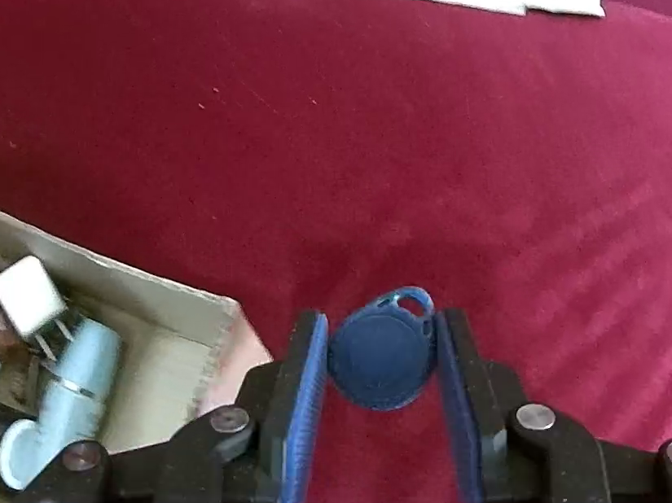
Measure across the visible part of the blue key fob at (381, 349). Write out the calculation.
Physical size ≈ 3.0 cm
Opposite edges: (380, 296), (384, 412)
Apparent size = √((384 - 380)² + (412 - 296)²) = 116 px
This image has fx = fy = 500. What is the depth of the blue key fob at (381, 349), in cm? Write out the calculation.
Distance from the camera = focal length · physical size / apparent size = 500 · 3.0 / 116 = 12.9 cm
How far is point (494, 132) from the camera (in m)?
0.277
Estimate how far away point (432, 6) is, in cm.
34.1
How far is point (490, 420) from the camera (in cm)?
7.5
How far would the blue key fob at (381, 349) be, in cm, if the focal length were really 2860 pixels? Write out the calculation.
Distance from the camera = focal length · physical size / apparent size = 2860 · 3.0 / 116 = 74.0 cm
